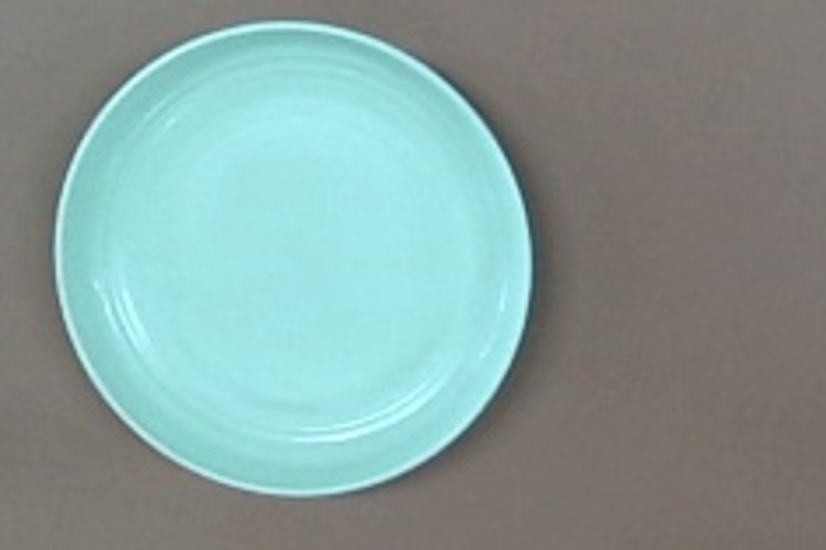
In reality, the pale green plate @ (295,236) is 199 millimeters wide.
